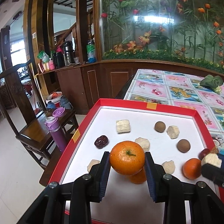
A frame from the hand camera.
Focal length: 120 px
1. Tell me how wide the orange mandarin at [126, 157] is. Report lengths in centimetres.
~3 centimetres
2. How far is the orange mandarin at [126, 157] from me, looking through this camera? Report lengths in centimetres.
~10 centimetres
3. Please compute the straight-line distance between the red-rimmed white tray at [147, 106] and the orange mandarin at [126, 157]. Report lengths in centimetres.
~21 centimetres
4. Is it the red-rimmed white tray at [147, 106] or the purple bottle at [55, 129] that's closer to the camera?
the red-rimmed white tray
